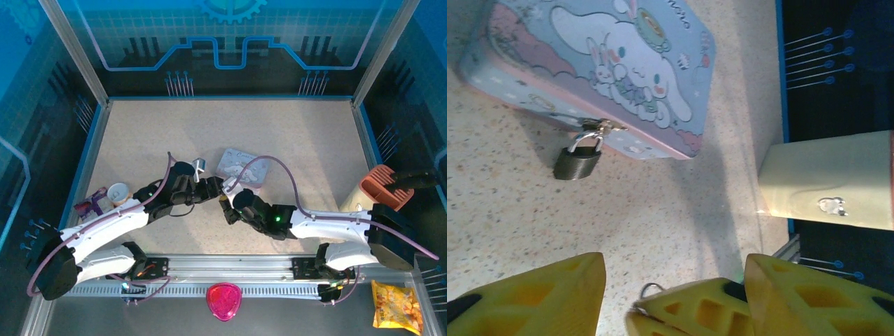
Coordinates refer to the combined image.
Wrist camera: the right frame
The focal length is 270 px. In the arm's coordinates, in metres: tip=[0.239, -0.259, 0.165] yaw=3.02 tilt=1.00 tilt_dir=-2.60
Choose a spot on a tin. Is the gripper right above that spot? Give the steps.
Tin: at (531, 49)
Going straight down, the gripper lands at: (506, 225)
Gap right in the image ≈ -0.019 m, ignoring height (the point only appears right of the landing spot because of the viewpoint)
Gap up in the image ≈ 0.097 m
Image right, in the arm's axes = (cos(yaw), sin(yaw)) = (cos(3.02), sin(3.02)) = (-0.993, 0.121)
Image up, in the arm's axes = (-sin(yaw), cos(yaw)) = (-0.121, -0.993)
Move = gap right × image right + gap up × image up = -0.019 × (-0.993, 0.121) + 0.097 × (-0.121, -0.993) = (0.007, -0.099) m
New position = tip + move = (0.239, -0.259) + (0.007, -0.099) = (0.246, -0.358) m
Distance to move = √(0.007² + (-0.099)²) = 0.099 m
Lined up (within 0.02 m)? 0.099 ≥ 0.02, so no
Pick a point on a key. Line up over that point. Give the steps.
Key: at (648, 288)
Going straight down, the gripper lands at: (506, 225)
Gap right in the image ≈ 0.142 m
Gap up in the image ≈ -0.081 m
Image right, in the arm's axes = (cos(yaw), sin(yaw)) = (cos(3.02), sin(3.02)) = (-0.993, 0.121)
Image up, in the arm's axes = (-sin(yaw), cos(yaw)) = (-0.121, -0.993)
Move = gap right × image right + gap up × image up = 0.142 × (-0.993, 0.121) + (-0.081) × (-0.121, -0.993) = (-0.131, 0.098) m
New position = tip + move = (0.239, -0.259) + (-0.131, 0.098) = (0.108, -0.161) m
Distance to move = √((-0.131)² + 0.098²) = 0.164 m
Already lined up (within 0.02 m)? 0.164 ≥ 0.02, so no
